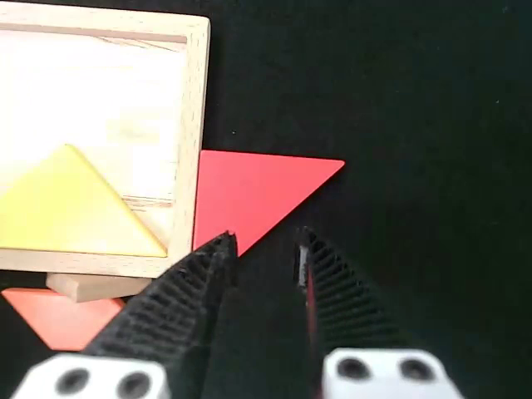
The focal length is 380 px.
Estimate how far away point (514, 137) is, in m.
0.196
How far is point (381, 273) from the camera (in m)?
0.188
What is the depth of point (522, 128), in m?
0.196
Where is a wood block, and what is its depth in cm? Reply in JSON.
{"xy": [91, 287], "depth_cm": 15.8}
